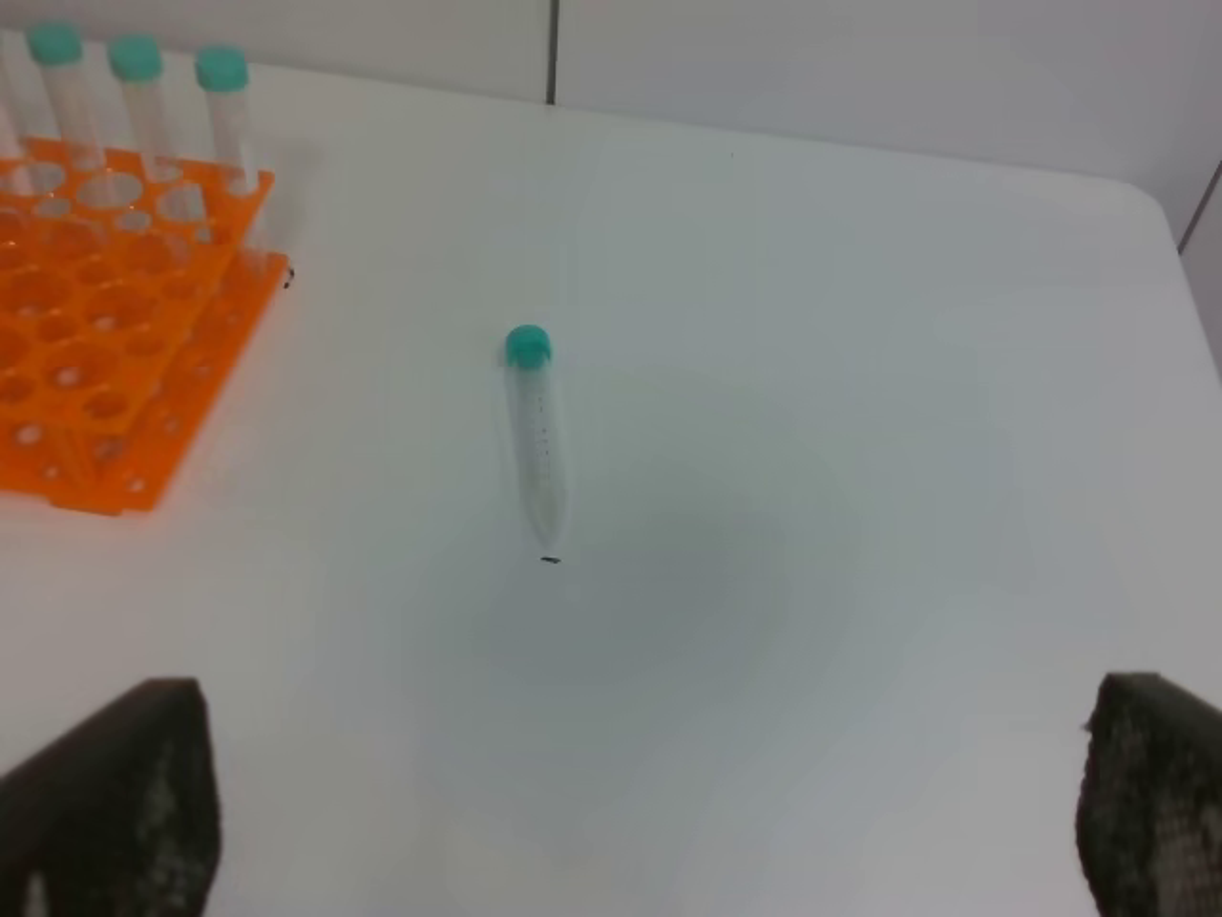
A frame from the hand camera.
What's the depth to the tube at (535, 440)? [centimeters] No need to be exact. 52 cm
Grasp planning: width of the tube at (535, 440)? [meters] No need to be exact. 0.02 m
